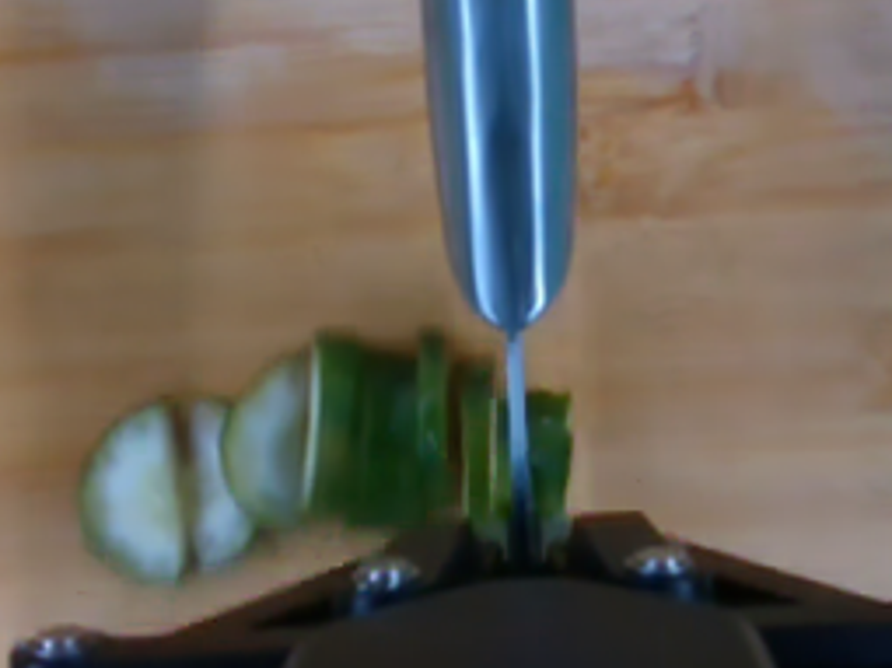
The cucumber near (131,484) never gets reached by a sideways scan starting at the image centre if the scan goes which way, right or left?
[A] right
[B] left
A
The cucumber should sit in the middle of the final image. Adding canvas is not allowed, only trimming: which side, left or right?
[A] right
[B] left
A
